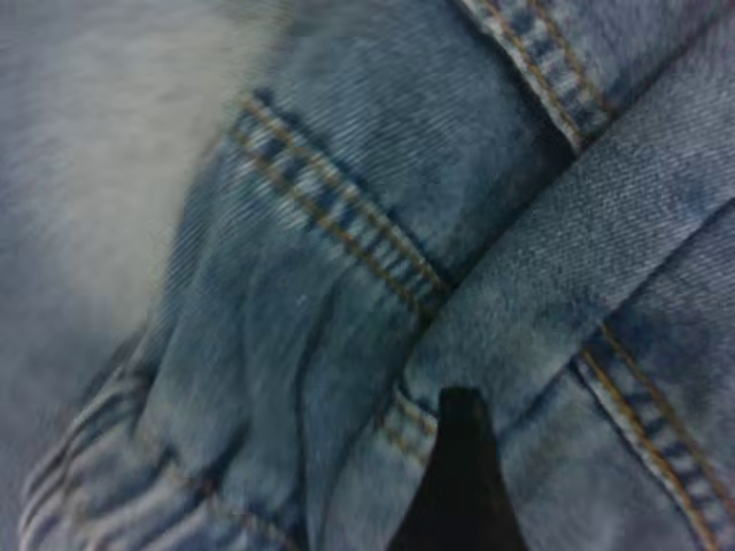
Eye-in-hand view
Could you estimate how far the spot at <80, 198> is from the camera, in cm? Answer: Roughly 16.7 centimetres from the viewpoint.
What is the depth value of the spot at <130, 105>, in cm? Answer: Looks like 16.1 centimetres.
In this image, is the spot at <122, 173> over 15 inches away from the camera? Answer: no
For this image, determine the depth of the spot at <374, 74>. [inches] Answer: Approximately 6.2 inches.
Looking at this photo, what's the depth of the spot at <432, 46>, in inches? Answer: I'd estimate 6.2 inches.
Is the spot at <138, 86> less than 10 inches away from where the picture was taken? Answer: yes
